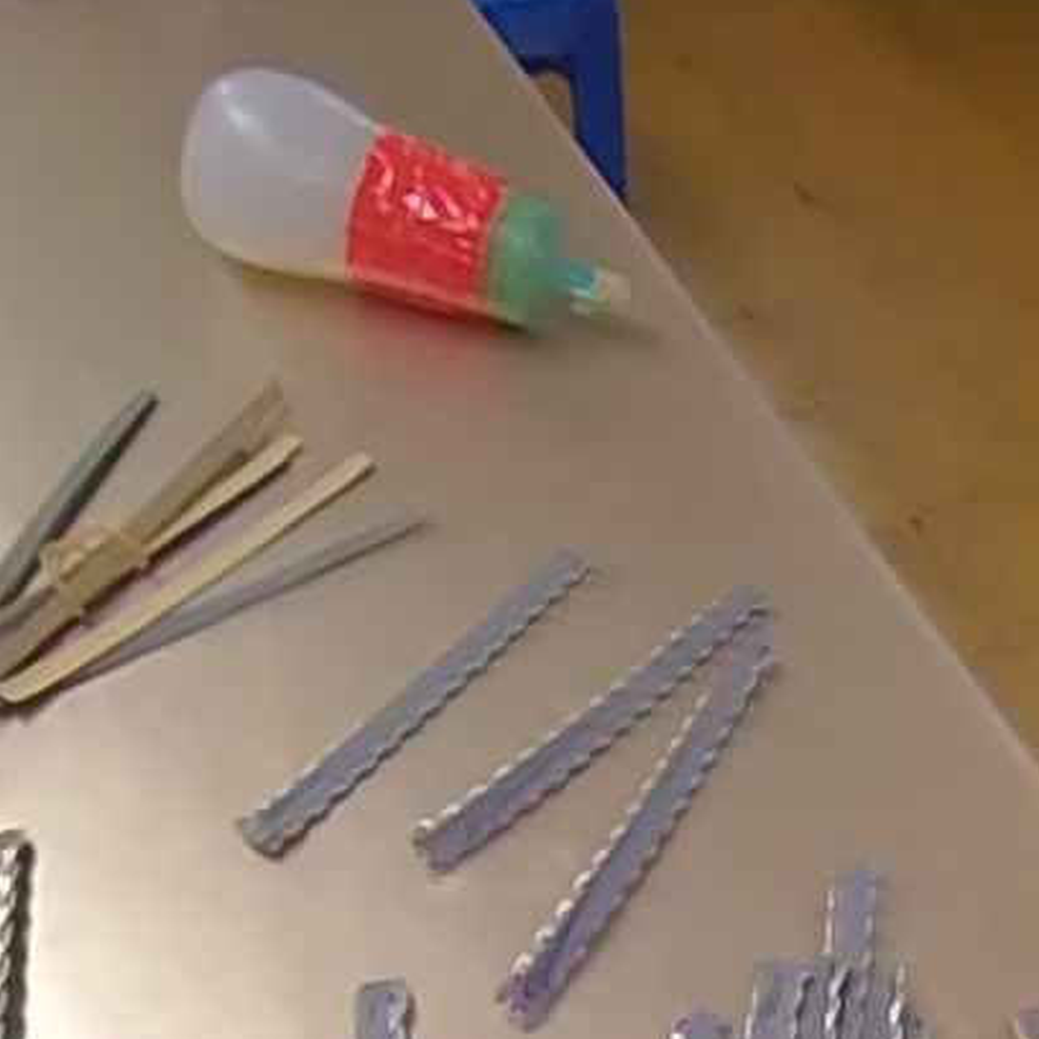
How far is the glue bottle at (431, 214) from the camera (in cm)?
53.7
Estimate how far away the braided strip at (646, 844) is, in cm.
41.4
